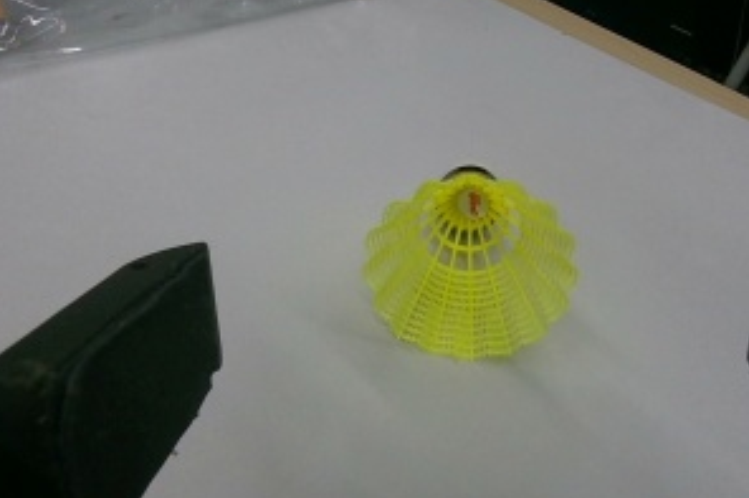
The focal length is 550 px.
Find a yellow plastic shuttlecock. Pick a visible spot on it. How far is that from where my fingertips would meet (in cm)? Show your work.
Where the fingertips would meet: at (480, 271), depth ~ 11.2 cm
Yellow plastic shuttlecock: at (469, 271), depth ~ 20.0 cm
Ahead = object depth - fingertip depth = 20.0 - 11.2 = 8.8 cm
Right of the fingertips ~ 0.3 cm
Down from the fingertips ~ 0.7 cm
Total distance = sqrt(ahead**2 + right**2 + down**2) = sqrt(8.8**2 + 0.3**2 + 0.7**2) = 8.8 cm
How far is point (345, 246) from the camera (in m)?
0.211
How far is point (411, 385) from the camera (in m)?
0.173
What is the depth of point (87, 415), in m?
0.057
